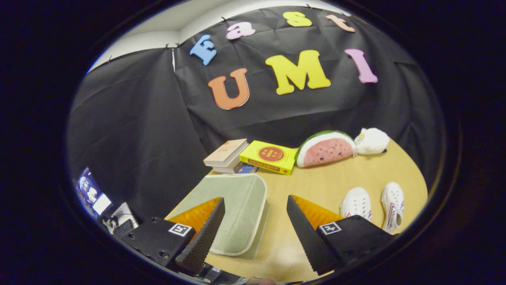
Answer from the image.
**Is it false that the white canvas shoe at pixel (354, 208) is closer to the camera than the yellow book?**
no

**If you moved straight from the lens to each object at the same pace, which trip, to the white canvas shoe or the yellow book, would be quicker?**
the white canvas shoe

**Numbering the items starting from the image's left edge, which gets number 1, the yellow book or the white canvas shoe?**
the yellow book

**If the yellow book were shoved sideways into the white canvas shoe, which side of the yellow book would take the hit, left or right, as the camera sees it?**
right

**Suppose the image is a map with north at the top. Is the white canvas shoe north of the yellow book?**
no

